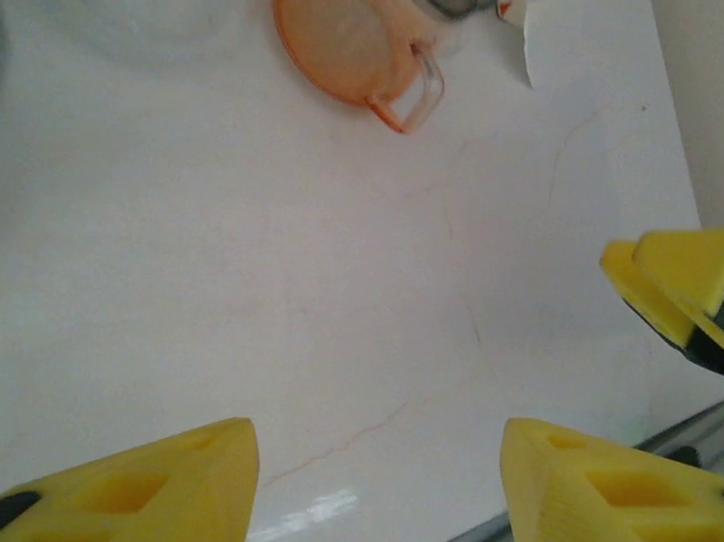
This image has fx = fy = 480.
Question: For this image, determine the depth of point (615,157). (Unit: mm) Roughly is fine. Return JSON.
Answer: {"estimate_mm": 492}

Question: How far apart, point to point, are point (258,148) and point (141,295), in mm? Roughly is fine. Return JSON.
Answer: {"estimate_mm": 100}

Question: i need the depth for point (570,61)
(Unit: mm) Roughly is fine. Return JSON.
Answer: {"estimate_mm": 473}

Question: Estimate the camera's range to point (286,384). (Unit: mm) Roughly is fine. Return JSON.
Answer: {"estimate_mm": 250}

